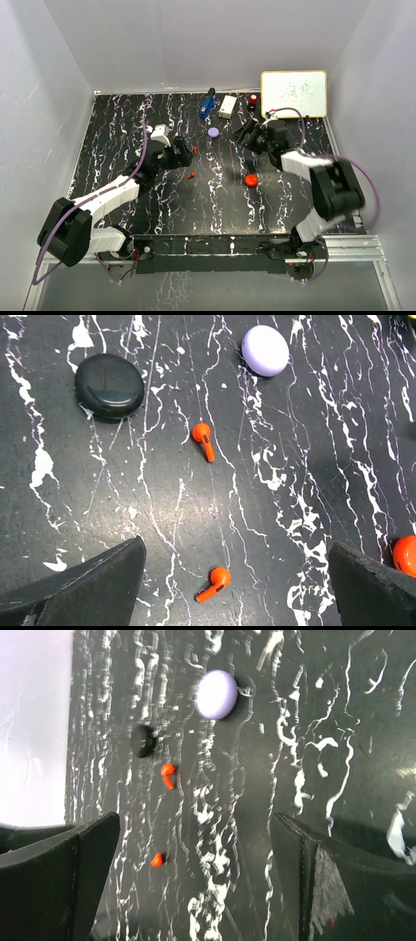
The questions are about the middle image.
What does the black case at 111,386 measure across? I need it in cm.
4.9 cm
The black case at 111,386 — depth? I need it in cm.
22.6 cm
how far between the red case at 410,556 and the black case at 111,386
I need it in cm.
33.6 cm
